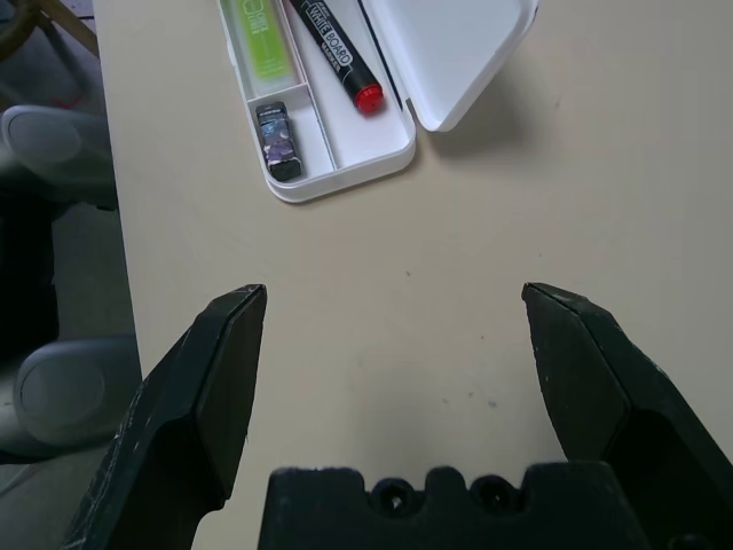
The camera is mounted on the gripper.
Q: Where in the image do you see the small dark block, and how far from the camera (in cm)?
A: (277, 141), 24.6 centimetres
